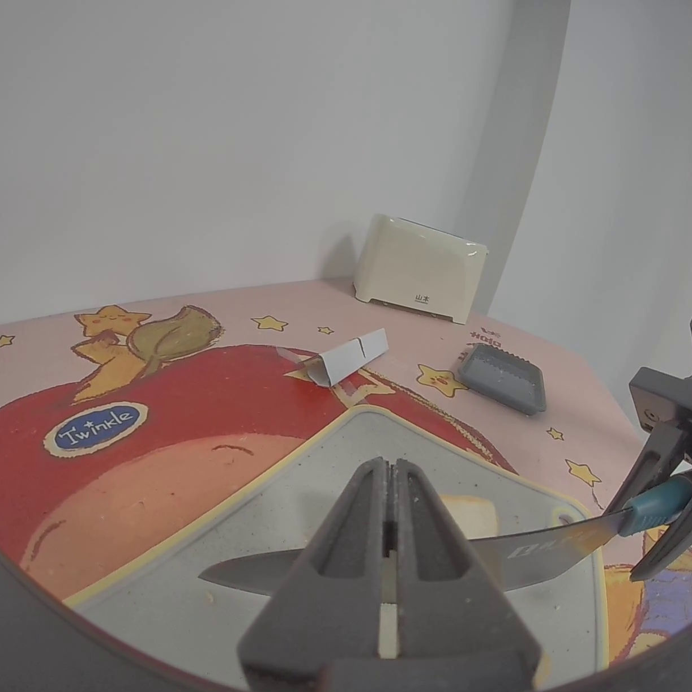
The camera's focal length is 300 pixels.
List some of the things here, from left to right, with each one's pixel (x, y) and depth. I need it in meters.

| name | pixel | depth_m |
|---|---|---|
| white folded card | [327, 369] | 0.236 |
| cream toaster | [402, 263] | 0.514 |
| dark gray tray | [511, 380] | 0.351 |

